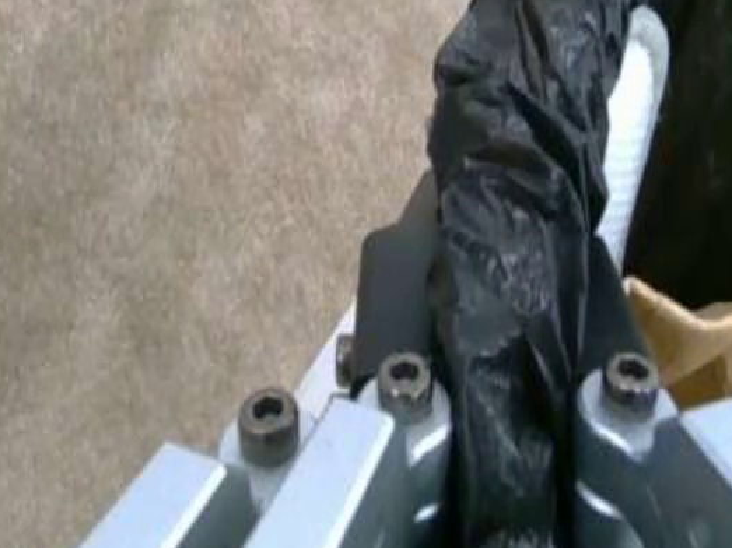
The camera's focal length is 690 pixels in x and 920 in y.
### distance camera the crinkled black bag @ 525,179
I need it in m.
That's 0.106 m.

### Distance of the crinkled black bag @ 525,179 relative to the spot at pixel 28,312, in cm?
It's about 42.9 cm.

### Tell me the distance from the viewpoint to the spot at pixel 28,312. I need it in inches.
I'd say 18.0 in.

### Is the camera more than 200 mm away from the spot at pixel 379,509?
nope

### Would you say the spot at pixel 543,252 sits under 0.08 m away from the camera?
nope

